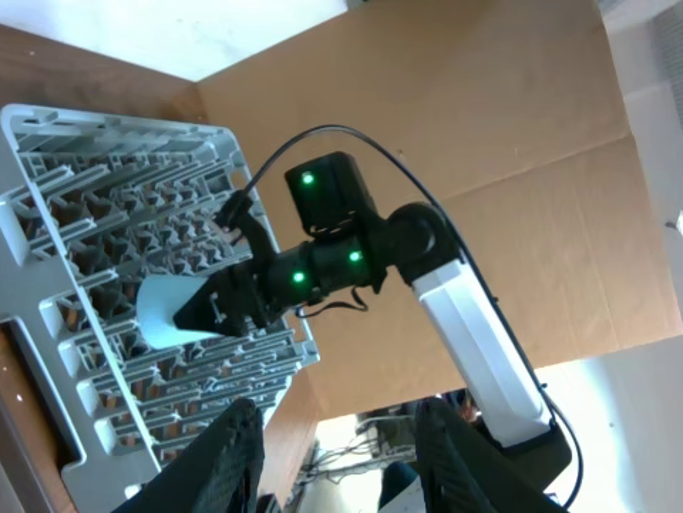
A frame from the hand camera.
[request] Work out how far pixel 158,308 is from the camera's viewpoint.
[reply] Pixel 158,308 sits about 46.9 cm away.
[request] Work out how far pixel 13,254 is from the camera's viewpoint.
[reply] Pixel 13,254 sits about 38.8 cm away.
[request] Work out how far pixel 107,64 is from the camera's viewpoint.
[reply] Pixel 107,64 sits about 69.8 cm away.
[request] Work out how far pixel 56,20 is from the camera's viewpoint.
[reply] Pixel 56,20 sits about 56.6 cm away.
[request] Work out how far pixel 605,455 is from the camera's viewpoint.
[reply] Pixel 605,455 sits about 365.6 cm away.
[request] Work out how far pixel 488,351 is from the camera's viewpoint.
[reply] Pixel 488,351 sits about 43.1 cm away.
